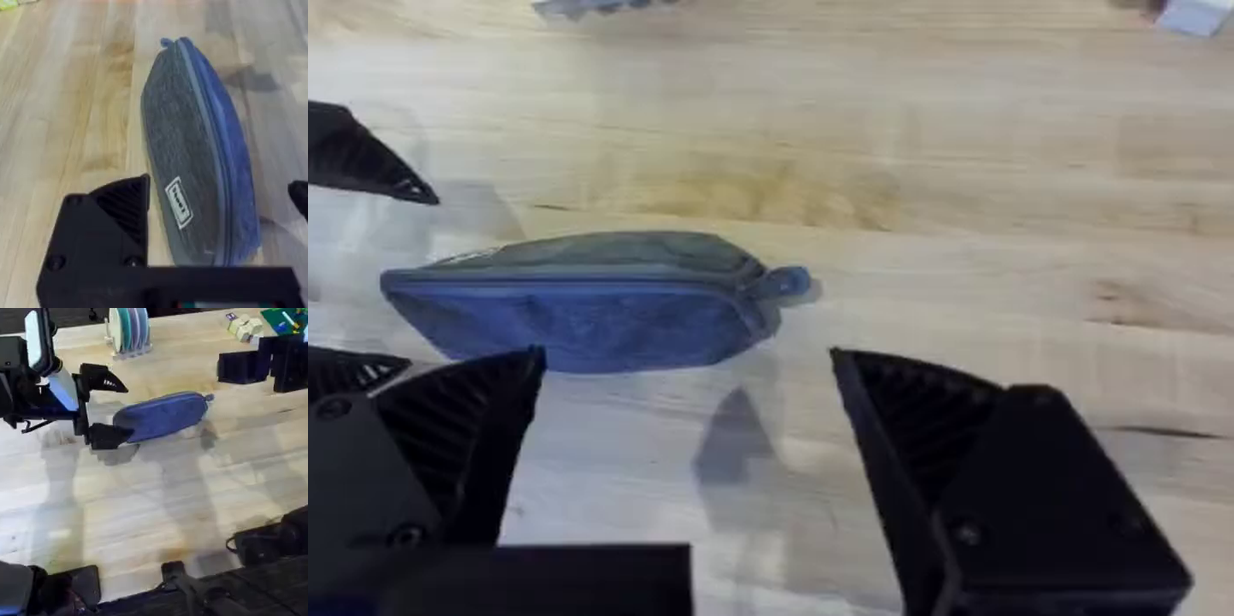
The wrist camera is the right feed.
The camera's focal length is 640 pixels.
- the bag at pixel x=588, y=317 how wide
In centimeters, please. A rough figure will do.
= 9
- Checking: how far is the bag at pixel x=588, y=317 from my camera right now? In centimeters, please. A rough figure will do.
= 36
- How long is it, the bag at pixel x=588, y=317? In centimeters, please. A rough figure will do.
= 25
